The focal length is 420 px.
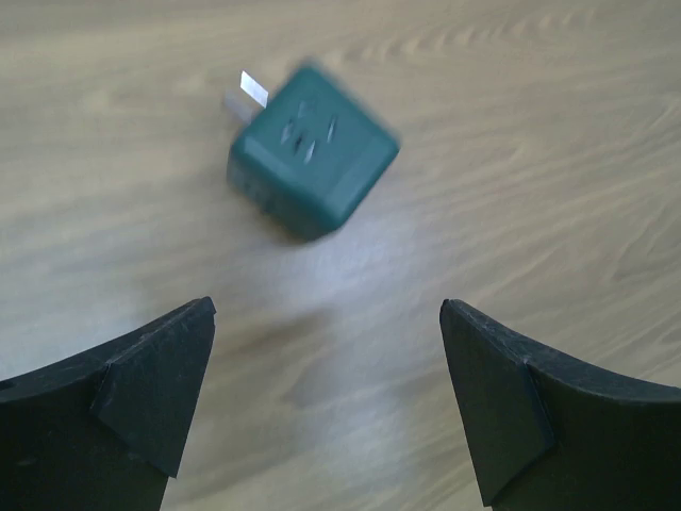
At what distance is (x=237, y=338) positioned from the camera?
8.32 inches

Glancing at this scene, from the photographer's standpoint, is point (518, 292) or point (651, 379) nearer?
point (518, 292)

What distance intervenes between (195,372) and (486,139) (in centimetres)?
22.3

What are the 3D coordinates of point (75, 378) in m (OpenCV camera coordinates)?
(-0.052, 0.023, 0.079)

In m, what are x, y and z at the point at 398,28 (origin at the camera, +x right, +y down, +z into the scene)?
(0.033, -0.142, 0.252)

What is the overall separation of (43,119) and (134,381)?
0.163 m

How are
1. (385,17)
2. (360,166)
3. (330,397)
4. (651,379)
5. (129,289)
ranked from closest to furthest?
1. (360,166)
2. (129,289)
3. (330,397)
4. (385,17)
5. (651,379)

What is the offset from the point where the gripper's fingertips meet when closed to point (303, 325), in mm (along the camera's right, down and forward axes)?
(-15, 18, 72)

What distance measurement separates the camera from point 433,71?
257 millimetres

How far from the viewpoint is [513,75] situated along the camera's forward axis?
0.276 metres

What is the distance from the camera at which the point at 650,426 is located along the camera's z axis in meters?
0.050

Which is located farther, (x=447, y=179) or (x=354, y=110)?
(x=447, y=179)

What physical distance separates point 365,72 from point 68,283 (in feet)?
0.630

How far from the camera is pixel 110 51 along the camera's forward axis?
7.96 inches

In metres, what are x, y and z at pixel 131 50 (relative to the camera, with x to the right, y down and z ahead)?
(-0.106, -0.105, 0.205)

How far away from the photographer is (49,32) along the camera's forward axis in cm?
19.5

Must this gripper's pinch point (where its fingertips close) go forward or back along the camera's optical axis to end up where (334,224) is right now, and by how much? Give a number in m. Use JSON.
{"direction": "forward", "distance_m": 0.024}

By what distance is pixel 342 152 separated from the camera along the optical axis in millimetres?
173

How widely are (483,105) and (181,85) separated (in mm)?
182

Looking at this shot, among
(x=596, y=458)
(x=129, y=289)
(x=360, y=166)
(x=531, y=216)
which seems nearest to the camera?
(x=596, y=458)

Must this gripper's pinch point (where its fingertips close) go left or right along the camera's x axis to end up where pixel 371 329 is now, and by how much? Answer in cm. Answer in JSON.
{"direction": "right", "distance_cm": 2.2}

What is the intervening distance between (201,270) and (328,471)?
125 mm

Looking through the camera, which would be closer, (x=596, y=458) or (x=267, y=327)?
(x=596, y=458)

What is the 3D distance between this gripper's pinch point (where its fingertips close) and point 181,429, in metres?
0.060

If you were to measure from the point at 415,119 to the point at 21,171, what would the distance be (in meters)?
0.205

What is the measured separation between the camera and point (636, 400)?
0.057 metres

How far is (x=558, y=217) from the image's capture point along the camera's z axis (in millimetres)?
278
